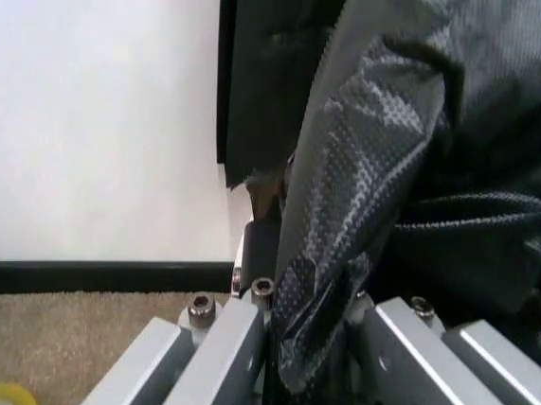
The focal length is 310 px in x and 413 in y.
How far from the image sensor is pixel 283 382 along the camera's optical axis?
8.5cm

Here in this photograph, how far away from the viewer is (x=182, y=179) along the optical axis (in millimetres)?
452

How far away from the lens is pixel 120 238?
0.479 meters

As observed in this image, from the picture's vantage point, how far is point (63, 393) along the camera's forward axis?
40.0 cm

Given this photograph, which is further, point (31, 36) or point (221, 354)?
point (31, 36)

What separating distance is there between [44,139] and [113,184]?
0.093 meters

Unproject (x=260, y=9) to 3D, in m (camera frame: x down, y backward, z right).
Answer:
(-0.143, -0.307, -0.010)

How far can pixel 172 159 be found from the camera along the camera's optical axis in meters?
0.437

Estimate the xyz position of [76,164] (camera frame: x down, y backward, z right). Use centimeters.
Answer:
(-4.0, -41.5, -26.9)

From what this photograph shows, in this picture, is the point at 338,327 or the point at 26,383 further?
the point at 26,383

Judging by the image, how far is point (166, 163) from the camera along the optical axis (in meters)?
0.437

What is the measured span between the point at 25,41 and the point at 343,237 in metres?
0.424

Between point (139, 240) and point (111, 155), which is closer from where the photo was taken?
point (111, 155)

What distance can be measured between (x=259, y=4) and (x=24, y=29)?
0.884ft

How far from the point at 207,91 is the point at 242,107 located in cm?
8.2

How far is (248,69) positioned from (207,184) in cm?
17.4

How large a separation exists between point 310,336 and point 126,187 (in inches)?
16.73

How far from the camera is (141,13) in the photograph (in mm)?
353

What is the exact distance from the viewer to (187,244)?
1.660ft

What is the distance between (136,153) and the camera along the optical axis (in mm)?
424

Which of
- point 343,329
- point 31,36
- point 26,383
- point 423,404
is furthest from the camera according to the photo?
point 26,383

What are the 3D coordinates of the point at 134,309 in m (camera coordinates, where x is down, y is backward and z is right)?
(0.134, -0.499, -0.227)

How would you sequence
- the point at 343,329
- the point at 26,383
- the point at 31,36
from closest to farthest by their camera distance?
the point at 343,329 < the point at 31,36 < the point at 26,383
